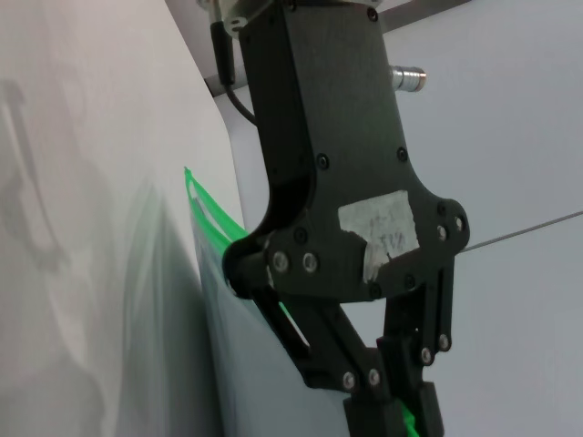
point (511, 127) distance to camera: 21.1 inches
viewer distance to point (537, 106): 21.3 inches
range to point (493, 412): 17.3 inches
point (515, 147) range from camera: 20.7 inches
